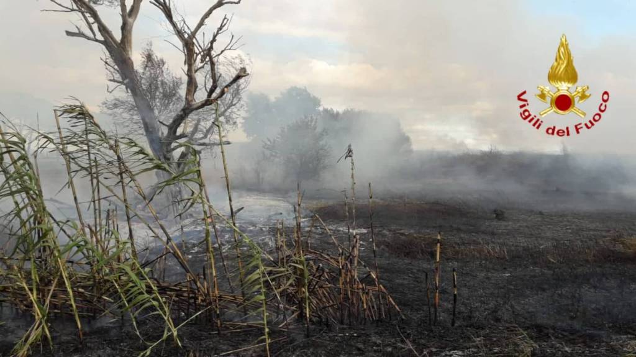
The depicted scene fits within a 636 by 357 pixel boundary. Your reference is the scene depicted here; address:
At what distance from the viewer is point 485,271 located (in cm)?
807

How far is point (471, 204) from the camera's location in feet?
61.8

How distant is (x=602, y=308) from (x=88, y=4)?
557 inches

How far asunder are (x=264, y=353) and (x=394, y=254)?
19.4 feet

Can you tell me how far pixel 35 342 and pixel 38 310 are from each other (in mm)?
528

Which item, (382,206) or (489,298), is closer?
(489,298)

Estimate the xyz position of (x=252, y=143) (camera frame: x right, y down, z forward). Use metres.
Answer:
(-6.34, -3.37, 42.56)

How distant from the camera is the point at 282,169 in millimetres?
31609

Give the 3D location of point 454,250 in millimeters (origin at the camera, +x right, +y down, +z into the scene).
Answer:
(3023, 1591, 9711)

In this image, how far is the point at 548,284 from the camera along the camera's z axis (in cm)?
720

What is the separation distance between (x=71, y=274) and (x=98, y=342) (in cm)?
90

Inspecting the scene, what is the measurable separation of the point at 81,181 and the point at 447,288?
25311mm

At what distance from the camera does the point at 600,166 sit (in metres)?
33.1

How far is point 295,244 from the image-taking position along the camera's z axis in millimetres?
5090

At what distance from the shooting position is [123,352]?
13.2 ft

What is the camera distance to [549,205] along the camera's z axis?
19.4 metres

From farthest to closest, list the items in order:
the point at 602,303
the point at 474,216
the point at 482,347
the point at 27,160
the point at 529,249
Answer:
the point at 474,216 > the point at 529,249 > the point at 602,303 > the point at 482,347 > the point at 27,160

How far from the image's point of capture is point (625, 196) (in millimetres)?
23375

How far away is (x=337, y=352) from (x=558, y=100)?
13.5 metres

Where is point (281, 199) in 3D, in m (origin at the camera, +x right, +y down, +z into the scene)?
(-1.73, 0.99, 20.56)

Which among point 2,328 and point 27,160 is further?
point 2,328

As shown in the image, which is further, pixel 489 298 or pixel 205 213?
pixel 489 298

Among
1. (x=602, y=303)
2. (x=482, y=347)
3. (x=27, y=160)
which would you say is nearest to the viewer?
(x=27, y=160)
